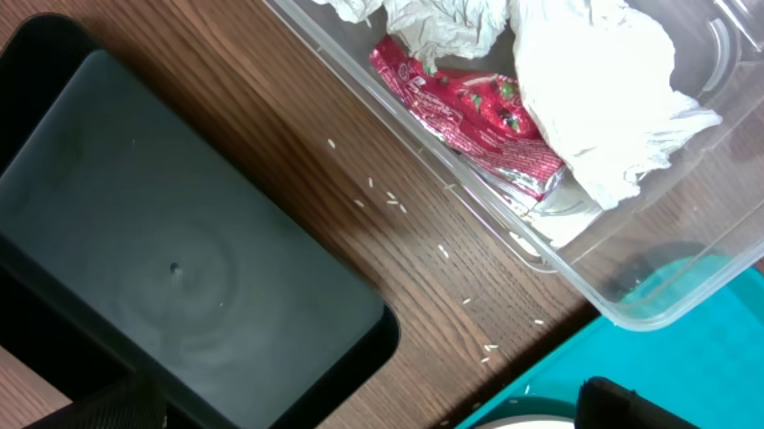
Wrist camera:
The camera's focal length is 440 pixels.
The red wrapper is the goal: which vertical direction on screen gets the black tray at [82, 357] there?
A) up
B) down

A)

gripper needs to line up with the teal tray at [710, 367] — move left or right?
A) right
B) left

A)

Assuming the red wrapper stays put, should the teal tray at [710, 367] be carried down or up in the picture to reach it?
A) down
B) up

B)

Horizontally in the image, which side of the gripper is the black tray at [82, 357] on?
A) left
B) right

A)

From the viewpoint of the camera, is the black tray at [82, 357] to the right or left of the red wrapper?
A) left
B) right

A)

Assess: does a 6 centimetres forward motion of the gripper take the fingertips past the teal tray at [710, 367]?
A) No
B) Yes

A)

